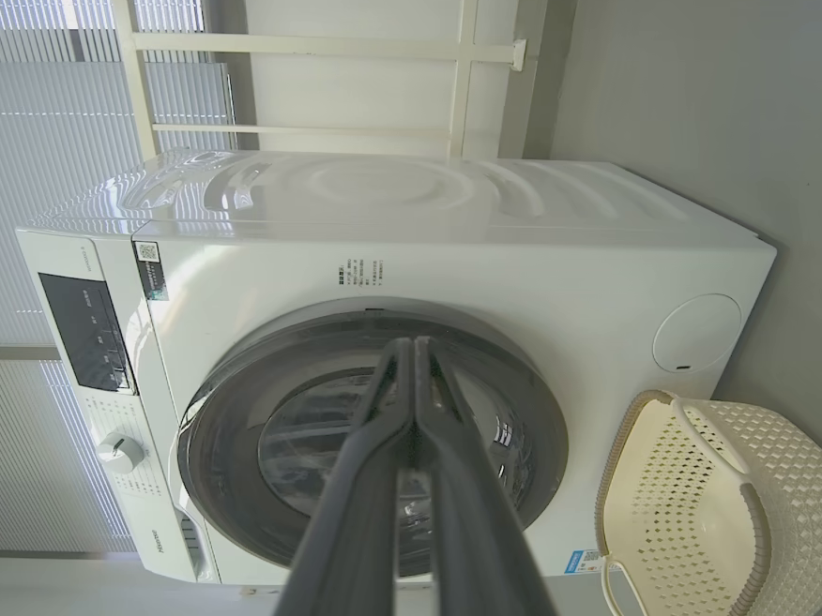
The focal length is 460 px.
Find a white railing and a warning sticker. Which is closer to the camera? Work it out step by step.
White railing: at (464, 52), depth ~ 101.5 cm
Warning sticker: at (585, 558), depth ~ 69.6 cm
Compare the depths: 69.6 < 101.5
Closer to the camera: warning sticker
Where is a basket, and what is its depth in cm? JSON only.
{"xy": [731, 509], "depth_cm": 54.9}
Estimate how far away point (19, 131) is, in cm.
107.7
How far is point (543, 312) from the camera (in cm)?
47.2
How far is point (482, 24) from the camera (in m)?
1.054
